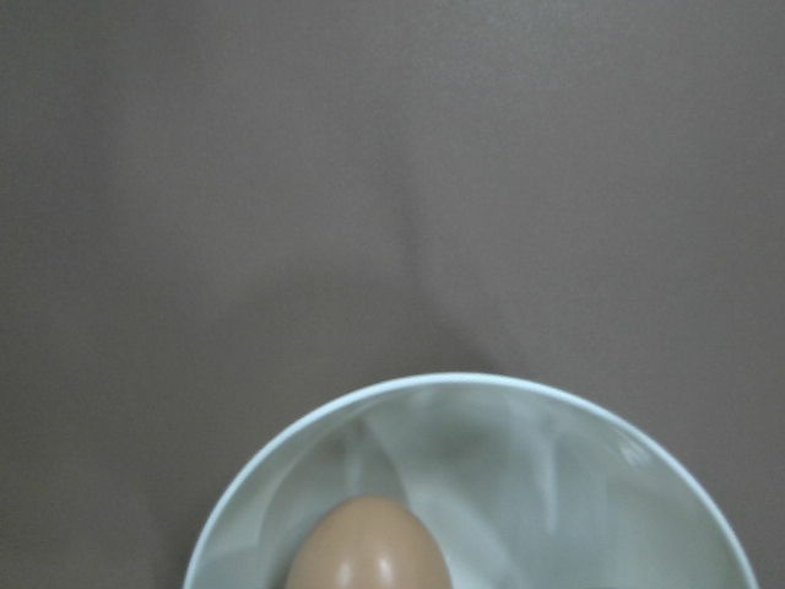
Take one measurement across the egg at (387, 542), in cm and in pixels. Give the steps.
True size ~ 3.3 cm
Edge pixels: (304, 542), (436, 542)
Apparent size = 436 - 304 = 132 px
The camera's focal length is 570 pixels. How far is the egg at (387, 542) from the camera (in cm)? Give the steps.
Distance = focal length * true size / apparent size = 570 * 3.3 / 132 = 14.2 cm
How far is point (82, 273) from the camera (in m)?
0.16
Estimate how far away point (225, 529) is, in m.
0.13
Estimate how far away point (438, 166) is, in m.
0.17
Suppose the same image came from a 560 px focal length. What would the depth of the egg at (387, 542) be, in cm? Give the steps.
Distance = focal length * true size / apparent size = 560 * 3.3 / 132 = 14.0 cm
